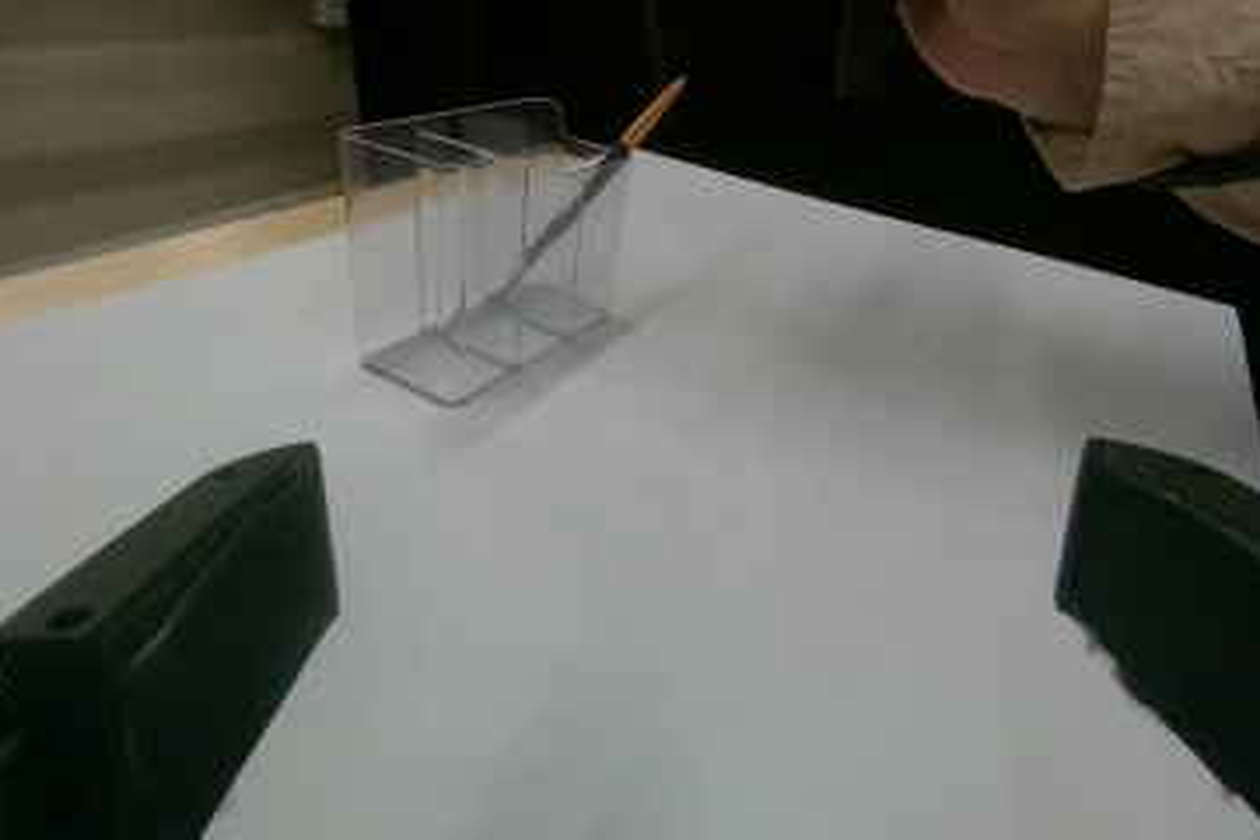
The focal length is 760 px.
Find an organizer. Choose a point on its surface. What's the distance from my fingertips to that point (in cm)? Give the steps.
Where the fingertips would meet: pixel (689, 464), depth ≈ 11.2 cm
Organizer: pixel (481, 197), depth ≈ 27.8 cm
Forward = object depth − fingertip depth = 27.8 − 11.2 = 16.6 cm
Right of the fingertips ≈ -6.0 cm
Down from the fingertips ≈ -8.8 cm
Straight-line distance = √(forward² + right² + down²) = √(16.6² + (-6.0)² + (-8.8)²) = 19.7 cm
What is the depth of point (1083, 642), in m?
0.244
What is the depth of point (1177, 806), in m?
0.199
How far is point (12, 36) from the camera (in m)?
1.174
